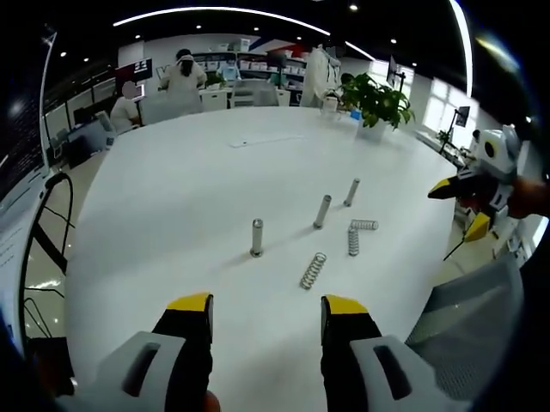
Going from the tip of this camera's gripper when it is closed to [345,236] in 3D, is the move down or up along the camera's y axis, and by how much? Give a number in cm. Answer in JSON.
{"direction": "up", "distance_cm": 2.3}

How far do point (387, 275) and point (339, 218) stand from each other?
130mm

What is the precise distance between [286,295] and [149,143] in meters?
0.676

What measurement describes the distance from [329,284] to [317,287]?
0.057ft

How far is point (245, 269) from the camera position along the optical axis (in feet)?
0.722

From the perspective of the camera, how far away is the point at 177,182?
34.8 centimetres

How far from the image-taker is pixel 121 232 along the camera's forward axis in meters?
0.236

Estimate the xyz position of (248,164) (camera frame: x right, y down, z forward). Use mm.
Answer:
(-52, -119, 420)

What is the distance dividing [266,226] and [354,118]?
4.490ft

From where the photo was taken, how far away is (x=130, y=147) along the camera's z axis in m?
0.519

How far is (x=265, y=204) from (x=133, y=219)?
24.4cm

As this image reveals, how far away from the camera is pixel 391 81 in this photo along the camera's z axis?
1.341m

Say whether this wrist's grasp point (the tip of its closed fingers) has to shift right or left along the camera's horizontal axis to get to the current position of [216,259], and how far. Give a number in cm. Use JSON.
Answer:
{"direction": "left", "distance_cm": 7.4}

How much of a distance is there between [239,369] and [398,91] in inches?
40.39

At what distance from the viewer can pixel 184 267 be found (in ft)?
0.692

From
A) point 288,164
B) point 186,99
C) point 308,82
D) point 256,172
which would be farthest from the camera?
point 308,82

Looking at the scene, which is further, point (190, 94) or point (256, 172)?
point (190, 94)

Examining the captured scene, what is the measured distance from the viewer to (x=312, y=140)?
599mm

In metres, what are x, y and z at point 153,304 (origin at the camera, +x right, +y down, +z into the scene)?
(-0.141, 0.109, 0.166)

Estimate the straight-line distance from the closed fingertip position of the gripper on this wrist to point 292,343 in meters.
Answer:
0.090

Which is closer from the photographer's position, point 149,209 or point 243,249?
point 243,249

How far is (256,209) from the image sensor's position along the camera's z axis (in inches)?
11.94

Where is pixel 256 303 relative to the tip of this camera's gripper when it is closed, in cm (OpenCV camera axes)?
(-1.9, 4.3, 7.3)

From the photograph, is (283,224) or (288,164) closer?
(283,224)

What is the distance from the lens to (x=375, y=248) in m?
0.259

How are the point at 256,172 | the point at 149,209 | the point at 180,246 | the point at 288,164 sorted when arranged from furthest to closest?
the point at 288,164 → the point at 256,172 → the point at 149,209 → the point at 180,246

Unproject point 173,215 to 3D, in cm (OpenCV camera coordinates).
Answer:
(-16.4, 0.3, 27.6)
